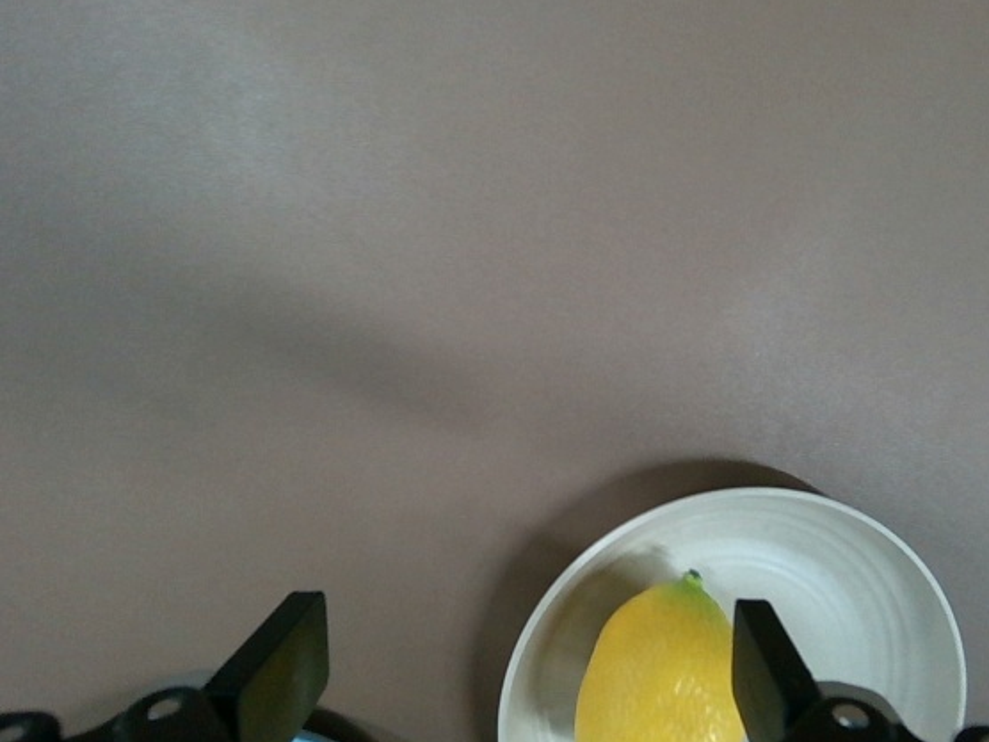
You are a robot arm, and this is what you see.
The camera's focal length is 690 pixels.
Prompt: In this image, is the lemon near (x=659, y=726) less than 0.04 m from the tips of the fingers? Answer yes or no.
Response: No

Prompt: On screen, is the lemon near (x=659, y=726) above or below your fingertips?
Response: Below

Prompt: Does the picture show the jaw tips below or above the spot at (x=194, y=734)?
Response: Above

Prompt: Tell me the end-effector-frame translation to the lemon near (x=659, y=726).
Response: 0.039 m right, 0.064 m down, 0.063 m forward

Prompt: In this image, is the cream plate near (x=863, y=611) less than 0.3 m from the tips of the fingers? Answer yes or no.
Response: Yes

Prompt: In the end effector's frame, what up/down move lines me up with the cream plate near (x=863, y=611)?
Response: 0.053 m down

